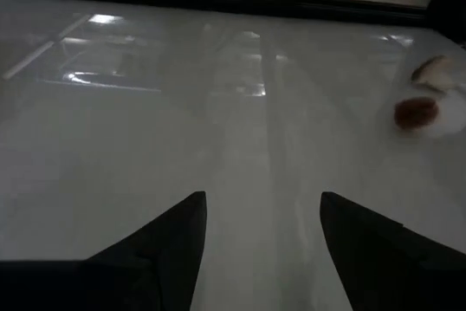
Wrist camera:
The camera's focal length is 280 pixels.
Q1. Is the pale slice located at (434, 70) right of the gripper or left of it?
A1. To center on the pale slice located at (434, 70), the arm must translate right.

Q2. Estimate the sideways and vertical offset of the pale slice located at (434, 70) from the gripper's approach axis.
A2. To line the gripper up with the pale slice located at (434, 70) in its own frame, it should move 158 mm to the right and 44 mm up.

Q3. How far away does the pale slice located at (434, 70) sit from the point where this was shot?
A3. The distance between the lens and the pale slice located at (434, 70) is 242 mm.

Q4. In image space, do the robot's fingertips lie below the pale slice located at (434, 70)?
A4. Yes.

